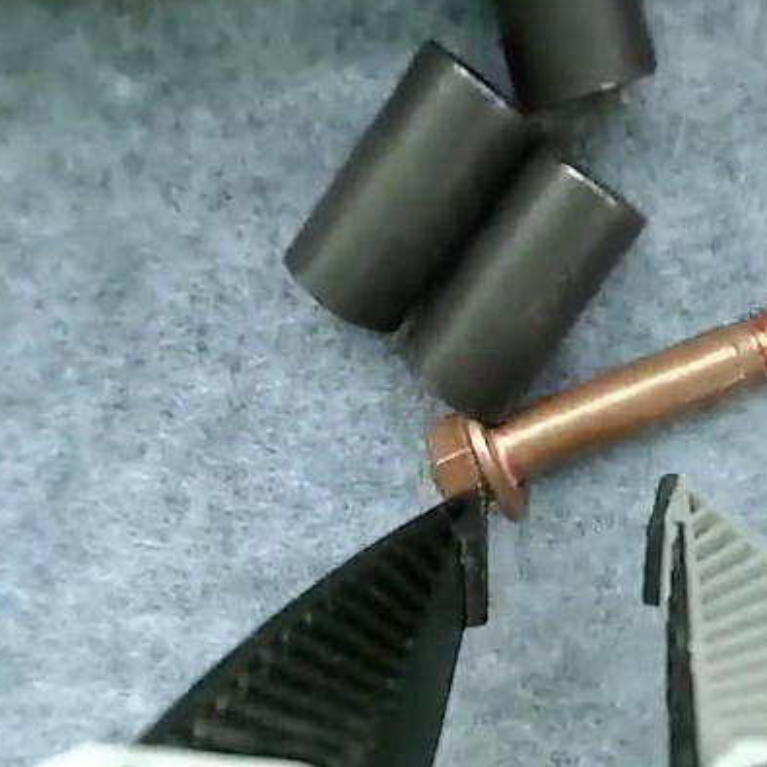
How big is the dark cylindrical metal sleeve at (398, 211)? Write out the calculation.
Actual size ≈ 3.2 cm
Opposite edges: (332, 309), (484, 84)
Size in the image = sqrt((484 - 332)^2 + (309 - 84)^2) = 272 px
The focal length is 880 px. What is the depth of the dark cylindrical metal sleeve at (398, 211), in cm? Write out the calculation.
Distance = focal length * actual size / size in the image = 880 * 3.2 / 272 = 10.4 cm
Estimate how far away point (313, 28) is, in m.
0.108
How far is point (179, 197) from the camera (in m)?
0.114
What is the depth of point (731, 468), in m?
0.127
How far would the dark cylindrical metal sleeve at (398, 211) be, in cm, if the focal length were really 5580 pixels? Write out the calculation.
Distance = focal length * actual size / size in the image = 5580 * 3.2 / 272 = 65.6 cm
